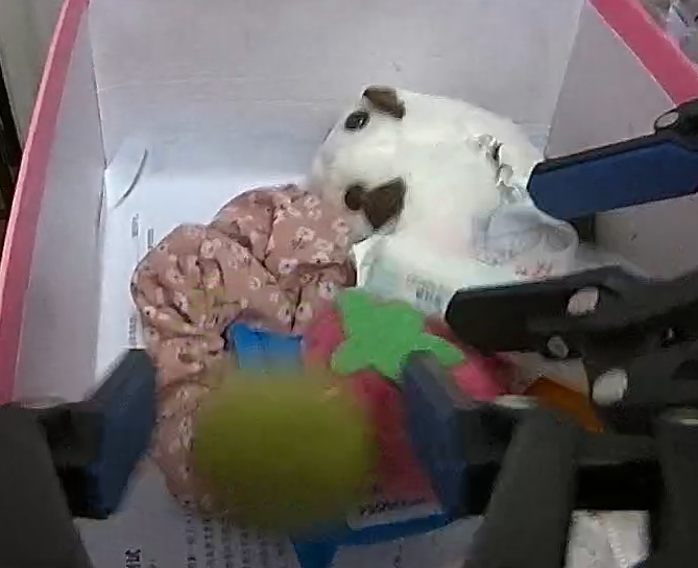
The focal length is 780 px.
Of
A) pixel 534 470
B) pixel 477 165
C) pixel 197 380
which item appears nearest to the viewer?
pixel 534 470

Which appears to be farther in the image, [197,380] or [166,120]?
[166,120]

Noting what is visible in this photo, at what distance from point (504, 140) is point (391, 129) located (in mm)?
42

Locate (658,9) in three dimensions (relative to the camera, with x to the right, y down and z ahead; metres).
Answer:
(0.497, -0.413, 1.104)

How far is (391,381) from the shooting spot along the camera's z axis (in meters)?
0.195

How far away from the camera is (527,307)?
17.2 centimetres

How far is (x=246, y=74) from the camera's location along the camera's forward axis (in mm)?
292

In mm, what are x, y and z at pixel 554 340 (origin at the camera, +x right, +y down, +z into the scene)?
(44, 13, 162)

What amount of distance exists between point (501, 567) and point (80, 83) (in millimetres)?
231

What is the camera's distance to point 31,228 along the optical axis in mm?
173

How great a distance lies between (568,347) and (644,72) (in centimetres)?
14.8

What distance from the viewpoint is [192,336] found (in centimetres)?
24.3

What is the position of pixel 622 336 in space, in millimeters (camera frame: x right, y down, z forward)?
(53, 11, 146)

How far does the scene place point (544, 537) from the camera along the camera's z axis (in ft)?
0.239

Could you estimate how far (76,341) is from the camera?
22.2 cm

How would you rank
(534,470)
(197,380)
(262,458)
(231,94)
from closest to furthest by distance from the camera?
(534,470) < (262,458) < (197,380) < (231,94)

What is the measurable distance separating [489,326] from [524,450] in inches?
3.48

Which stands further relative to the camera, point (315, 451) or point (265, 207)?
point (265, 207)

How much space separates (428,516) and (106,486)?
116 millimetres

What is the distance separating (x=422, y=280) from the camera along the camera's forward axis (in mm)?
242

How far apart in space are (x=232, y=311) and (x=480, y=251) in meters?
0.087

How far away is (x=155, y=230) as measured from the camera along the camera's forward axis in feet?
1.016

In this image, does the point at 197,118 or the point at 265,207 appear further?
the point at 197,118
